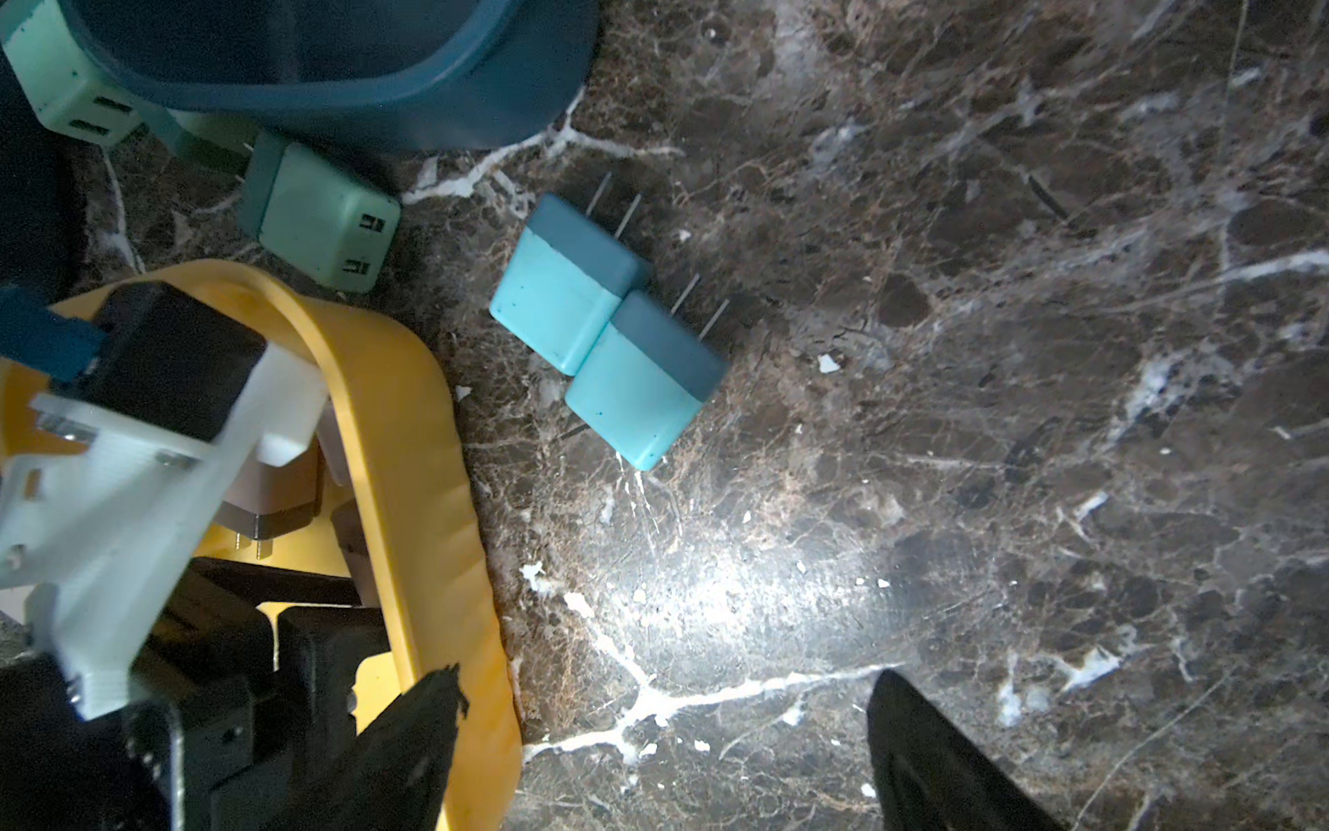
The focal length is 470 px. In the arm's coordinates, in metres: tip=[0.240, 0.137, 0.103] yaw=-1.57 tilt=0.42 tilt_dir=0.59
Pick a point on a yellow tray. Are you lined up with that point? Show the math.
Yellow tray: pixel (381, 370)
Going straight down, the gripper lands at: (717, 531)
Offset right in the image ≈ -0.108 m
Offset up in the image ≈ 0.058 m
Image right, in the arm's axes = (cos(yaw), sin(yaw)) = (cos(-1.57), sin(-1.57)) = (0.001, -1.000)
Image up, in the arm's axes = (-sin(yaw), cos(yaw)) = (1.000, 0.001)
Move = offset right × image right + offset up × image up = -0.108 × (0.001, -1.000) + 0.058 × (1.000, 0.001) = (0.058, 0.108) m
Target = tip + move = (0.240, 0.137) + (0.058, 0.108) = (0.298, 0.245) m
Length of the move = √(0.058² + 0.108²) = 0.123 m
Lined up (within 0.02 m)? 0.123 ≥ 0.02, so no
